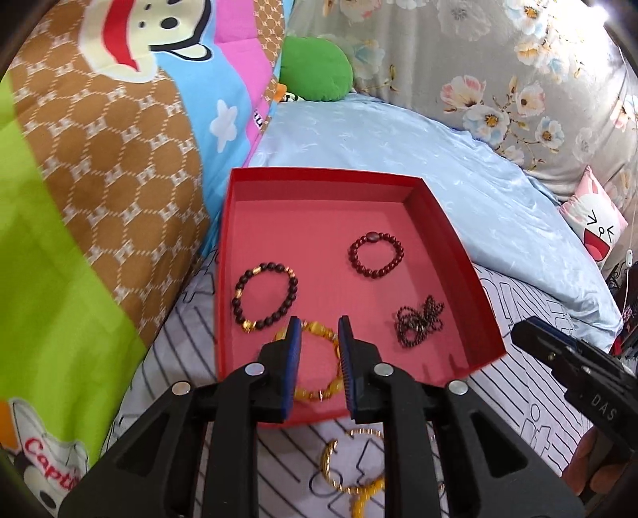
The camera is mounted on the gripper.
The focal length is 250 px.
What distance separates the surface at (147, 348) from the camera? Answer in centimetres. About 16.7 centimetres from the camera.
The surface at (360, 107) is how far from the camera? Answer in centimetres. That's 72.7 centimetres.
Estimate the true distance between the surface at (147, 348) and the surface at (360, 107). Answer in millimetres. About 877 millimetres apart.
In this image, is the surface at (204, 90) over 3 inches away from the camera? yes
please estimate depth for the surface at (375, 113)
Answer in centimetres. About 72.5 centimetres from the camera.
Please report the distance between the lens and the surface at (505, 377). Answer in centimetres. That's 20.2 centimetres.
